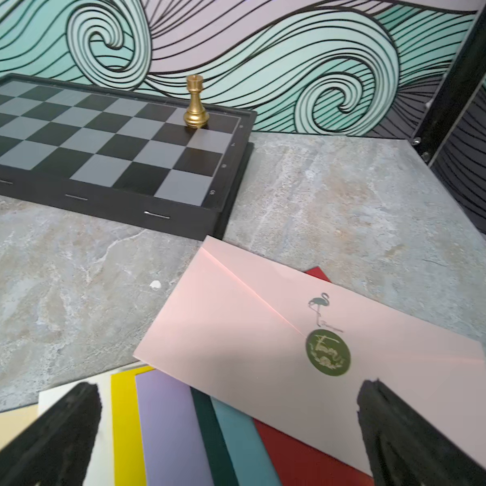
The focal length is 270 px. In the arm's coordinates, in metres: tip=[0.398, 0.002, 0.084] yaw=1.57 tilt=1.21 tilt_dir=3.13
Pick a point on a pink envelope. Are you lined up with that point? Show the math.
Pink envelope: at (249, 328)
Spot straight below the gripper: (220, 437)
Gap right in the image ≈ 0.019 m
Gap up in the image ≈ 0.059 m
Image right, in the arm's axes = (cos(yaw), sin(yaw)) = (cos(1.57), sin(1.57)) = (0.001, 1.000)
Image up, in the arm's axes = (-sin(yaw), cos(yaw)) = (-1.000, 0.001)
Move = gap right × image right + gap up × image up = 0.019 × (0.001, 1.000) + 0.059 × (-1.000, 0.001) = (-0.059, 0.019) m
Target = tip + move = (0.398, 0.002) + (-0.059, 0.019) = (0.339, 0.021) m
Length of the move = √((-0.059)² + 0.019²) = 0.062 m
Lined up (within 0.02 m)? 0.062 ≥ 0.02, so no
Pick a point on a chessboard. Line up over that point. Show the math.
Chessboard: at (81, 143)
Spot straight below the gripper: (220, 437)
Gap right in the image ≈ -0.150 m
Gap up in the image ≈ 0.232 m
Image right, in the arm's axes = (cos(yaw), sin(yaw)) = (cos(1.57), sin(1.57)) = (0.001, 1.000)
Image up, in the arm's axes = (-sin(yaw), cos(yaw)) = (-1.000, 0.001)
Move = gap right × image right + gap up × image up = -0.150 × (0.001, 1.000) + 0.232 × (-1.000, 0.001) = (-0.232, -0.150) m
Target = tip + move = (0.398, 0.002) + (-0.232, -0.150) = (0.166, -0.148) m
Length of the move = √((-0.232)² + (-0.150)²) = 0.276 m
Already lined up (within 0.02 m)? 0.276 ≥ 0.02, so no
